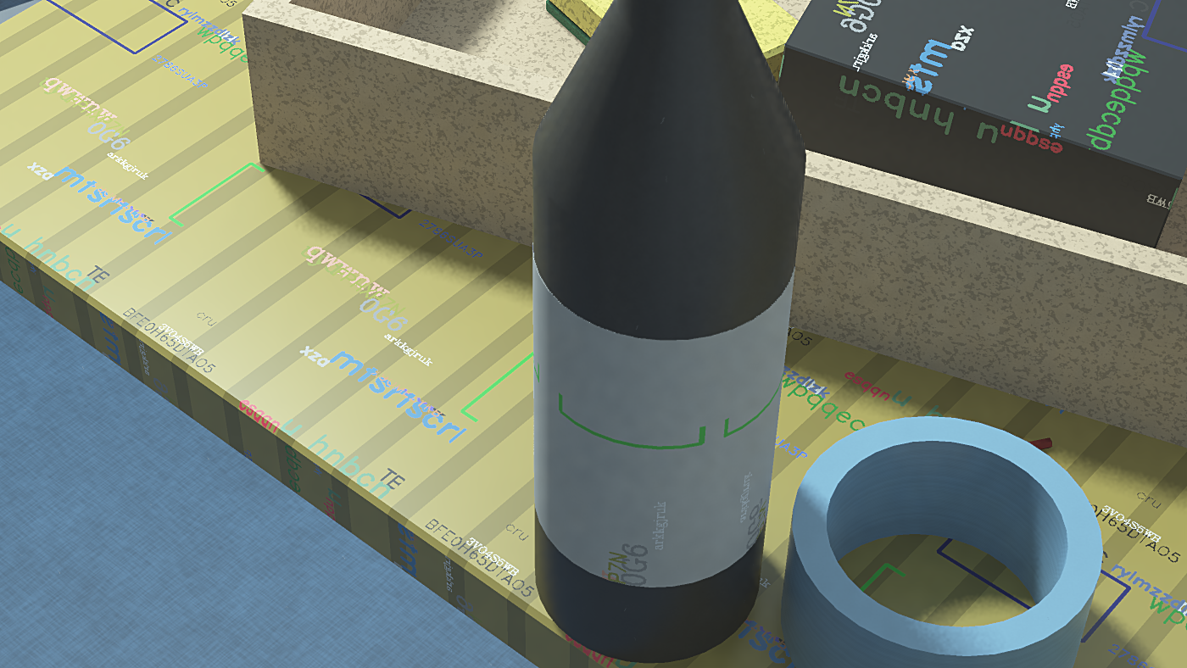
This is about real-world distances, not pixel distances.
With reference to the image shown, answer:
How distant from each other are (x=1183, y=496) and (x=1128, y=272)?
86 millimetres

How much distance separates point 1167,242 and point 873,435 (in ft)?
0.657

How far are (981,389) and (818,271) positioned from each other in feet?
0.242

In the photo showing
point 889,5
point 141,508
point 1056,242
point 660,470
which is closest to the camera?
point 660,470

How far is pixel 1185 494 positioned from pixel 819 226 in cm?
15.9

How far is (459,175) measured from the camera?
84.2 cm

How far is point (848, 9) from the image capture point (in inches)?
33.39

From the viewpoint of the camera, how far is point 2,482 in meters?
1.992

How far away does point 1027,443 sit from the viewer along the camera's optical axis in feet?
2.362

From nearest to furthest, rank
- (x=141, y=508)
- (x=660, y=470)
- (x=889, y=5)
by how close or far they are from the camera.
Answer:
(x=660, y=470), (x=889, y=5), (x=141, y=508)

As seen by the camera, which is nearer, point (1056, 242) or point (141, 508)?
point (1056, 242)

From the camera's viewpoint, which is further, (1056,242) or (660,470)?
(1056,242)

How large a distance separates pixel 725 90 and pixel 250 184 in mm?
350

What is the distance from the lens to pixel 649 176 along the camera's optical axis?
57.6cm

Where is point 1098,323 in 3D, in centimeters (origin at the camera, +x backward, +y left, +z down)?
(-76.2, -17.5, -0.4)

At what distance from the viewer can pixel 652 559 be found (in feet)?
2.219

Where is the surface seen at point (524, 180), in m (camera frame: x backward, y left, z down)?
(-0.830, 0.026, -0.058)

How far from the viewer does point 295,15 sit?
2.727 feet

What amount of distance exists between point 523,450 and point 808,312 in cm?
12.1

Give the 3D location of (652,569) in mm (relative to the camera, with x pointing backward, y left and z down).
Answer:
(-679, -18, 73)

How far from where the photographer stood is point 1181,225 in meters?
0.863

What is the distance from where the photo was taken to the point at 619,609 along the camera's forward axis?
27.43 inches
